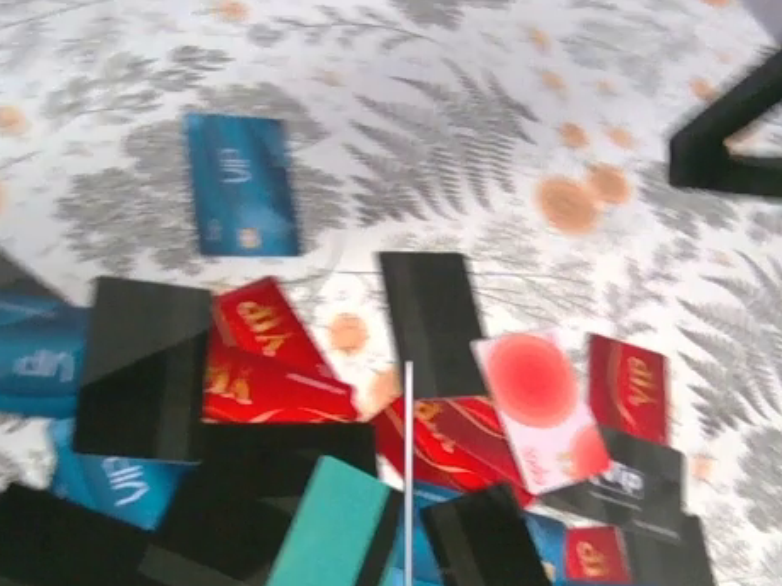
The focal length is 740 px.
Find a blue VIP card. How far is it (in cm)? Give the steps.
Pixel: (240, 162)
Edges: (193, 190), (289, 179)
Size in the image = sqrt((289 - 193)**2 + (190 - 179)**2) = 97 px
Physical size ~ 5.0 cm
Distance from the camera = focal length * physical size / size in the image = 740 * 5.0 / 97 = 38.1 cm
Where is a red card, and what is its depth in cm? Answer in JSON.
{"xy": [624, 369], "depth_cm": 41.9}
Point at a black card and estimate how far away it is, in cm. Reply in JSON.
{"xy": [425, 277], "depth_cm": 39.6}
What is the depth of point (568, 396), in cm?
40.0
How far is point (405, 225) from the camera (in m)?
0.404
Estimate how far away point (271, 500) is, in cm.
32.7
